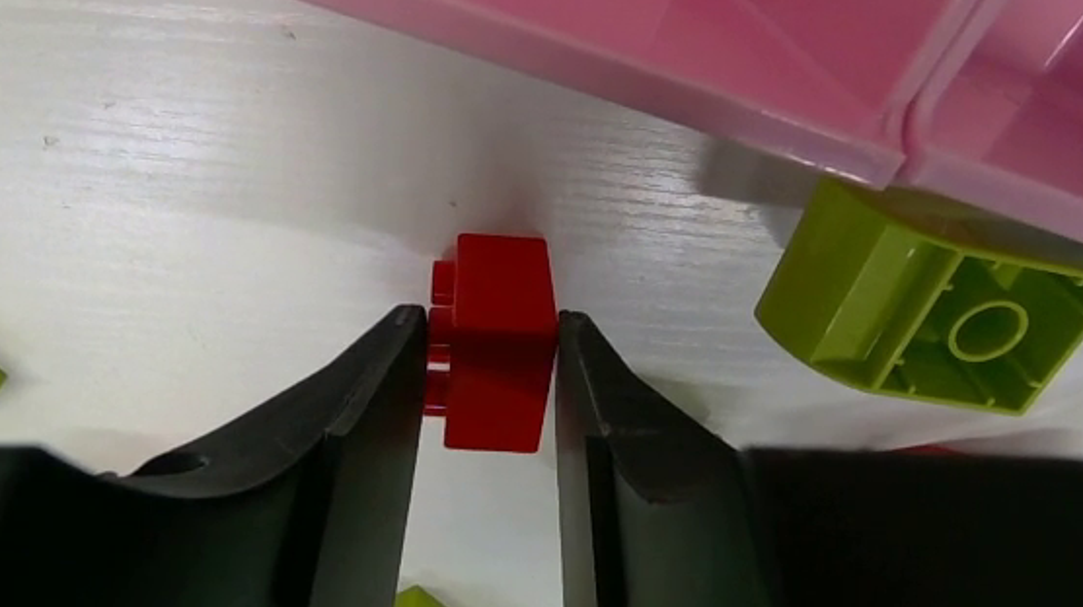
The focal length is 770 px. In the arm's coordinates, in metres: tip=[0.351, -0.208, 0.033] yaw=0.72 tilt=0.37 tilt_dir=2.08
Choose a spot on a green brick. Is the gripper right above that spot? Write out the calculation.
Green brick: at (922, 296)
Spot straight below the gripper: (481, 326)
Offset right in the picture ≈ 0.070 m
Offset up in the picture ≈ 0.019 m
Picture right, in the arm's axes = (cos(yaw), sin(yaw)) = (cos(0.72), sin(0.72)) = (0.752, 0.659)
Picture up, in the arm's axes = (-sin(yaw), cos(yaw)) = (-0.659, 0.752)
Move = offset right × picture right + offset up × picture up = 0.070 × (0.752, 0.659) + 0.019 × (-0.659, 0.752) = (0.040, 0.060) m
Goal = tip + move = (0.351, -0.208) + (0.040, 0.060) = (0.391, -0.148) m
Length of the move = √(0.040² + 0.060²) = 0.072 m
Lined up (within 0.02 m)? 0.072 ≥ 0.02, so no
